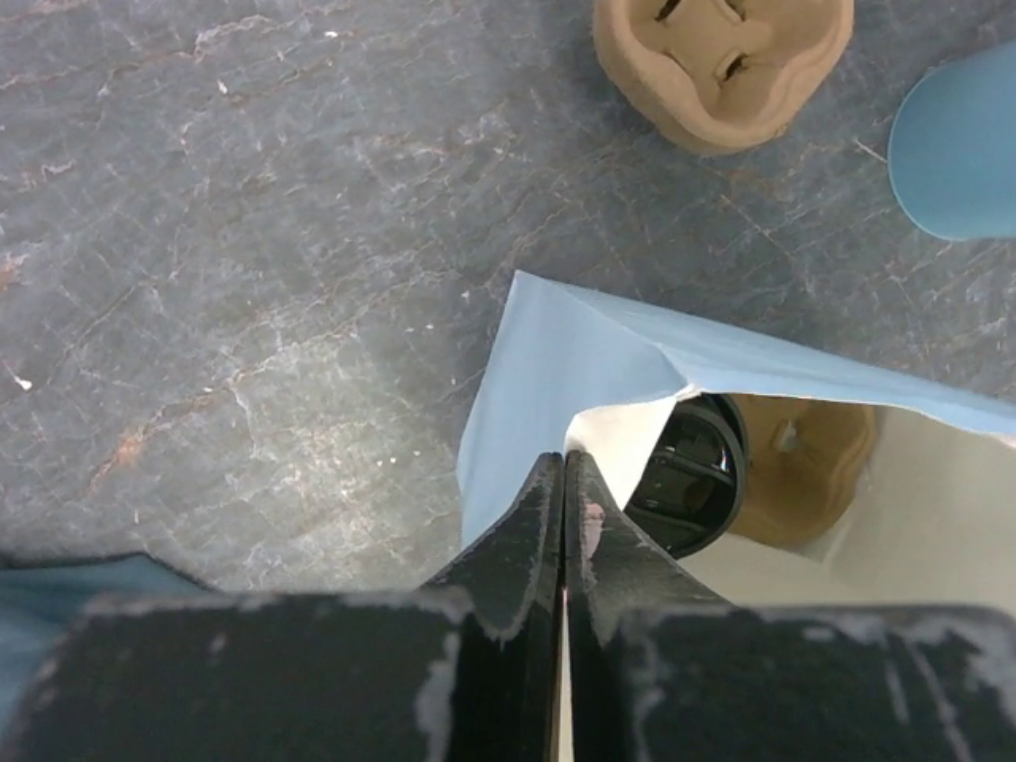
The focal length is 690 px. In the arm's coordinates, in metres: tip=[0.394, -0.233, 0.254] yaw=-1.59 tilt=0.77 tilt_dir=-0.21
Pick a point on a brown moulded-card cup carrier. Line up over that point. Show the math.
Brown moulded-card cup carrier: at (715, 64)
Going straight down, the gripper lands at: (493, 365)
Error right in the picture ≈ 0.114 m
Error up in the picture ≈ 0.153 m
Picture right, in the arm's axes = (cos(yaw), sin(yaw)) = (cos(-1.59), sin(-1.59)) = (-0.019, -1.000)
Picture up, in the arm's axes = (-sin(yaw), cos(yaw)) = (1.000, -0.019)
Move = error right * picture right + error up * picture up = 0.114 * (-0.019, -1.000) + 0.153 * (1.000, -0.019) = (0.151, -0.117) m
Goal = tip + move = (0.394, -0.233) + (0.151, -0.117) = (0.545, -0.350) m
Distance to move = sqrt(0.151^2 + (-0.117)^2) = 0.191 m
Lined up already (within 0.02 m)? 0.191 >= 0.02, so no
